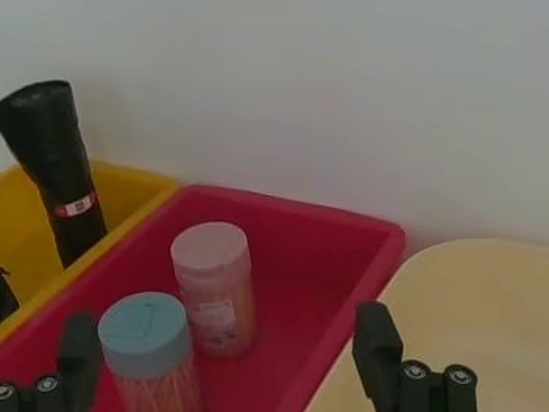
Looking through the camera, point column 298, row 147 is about 43.0 cm away.
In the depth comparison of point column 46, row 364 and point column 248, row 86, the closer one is point column 46, row 364.
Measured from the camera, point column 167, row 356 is 32.2 cm away.
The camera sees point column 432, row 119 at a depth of 37.5 cm.
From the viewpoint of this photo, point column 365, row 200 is 42.7 cm away.
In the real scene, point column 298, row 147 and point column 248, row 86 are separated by 5.4 cm, point to point.
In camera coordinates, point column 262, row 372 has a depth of 40.2 cm.
